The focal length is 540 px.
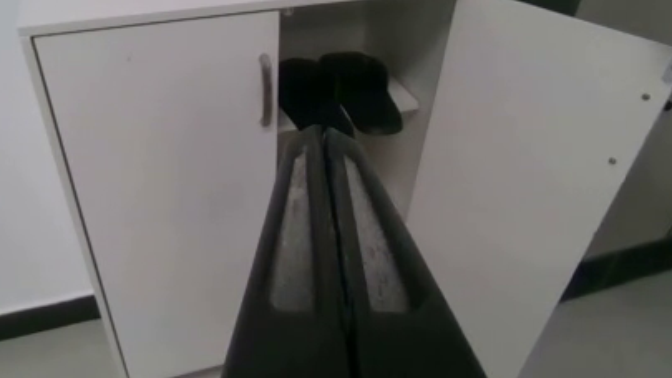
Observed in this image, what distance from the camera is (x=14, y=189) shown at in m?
0.821

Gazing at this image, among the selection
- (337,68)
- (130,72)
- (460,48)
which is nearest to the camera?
(130,72)

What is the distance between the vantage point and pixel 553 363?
1208 mm

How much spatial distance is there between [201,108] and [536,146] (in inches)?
15.24

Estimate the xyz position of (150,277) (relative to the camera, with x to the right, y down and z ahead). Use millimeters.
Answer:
(-237, 113, 681)

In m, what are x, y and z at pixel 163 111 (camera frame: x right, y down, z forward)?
(-0.176, -0.079, 0.539)

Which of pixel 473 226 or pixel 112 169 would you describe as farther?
pixel 473 226

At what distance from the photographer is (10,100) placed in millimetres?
733

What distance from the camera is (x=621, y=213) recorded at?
42.98 inches

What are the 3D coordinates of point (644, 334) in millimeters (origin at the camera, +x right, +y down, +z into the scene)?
(693, 327, 1316)

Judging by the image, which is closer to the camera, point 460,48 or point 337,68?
point 460,48

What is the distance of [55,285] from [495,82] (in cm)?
84.0

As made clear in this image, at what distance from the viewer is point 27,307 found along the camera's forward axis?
3.231 feet

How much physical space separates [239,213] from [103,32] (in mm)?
286

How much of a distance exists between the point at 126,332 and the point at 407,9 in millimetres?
588

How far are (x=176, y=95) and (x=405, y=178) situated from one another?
42.7cm

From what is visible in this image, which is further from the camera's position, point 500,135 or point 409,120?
point 409,120

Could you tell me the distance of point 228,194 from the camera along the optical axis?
64.9cm

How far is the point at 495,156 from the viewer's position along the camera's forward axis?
27.61 inches

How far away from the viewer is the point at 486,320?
2.765 ft

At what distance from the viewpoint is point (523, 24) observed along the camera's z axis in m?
0.596

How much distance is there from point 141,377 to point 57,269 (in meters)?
0.296

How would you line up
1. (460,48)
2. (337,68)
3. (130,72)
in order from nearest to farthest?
1. (130,72)
2. (460,48)
3. (337,68)
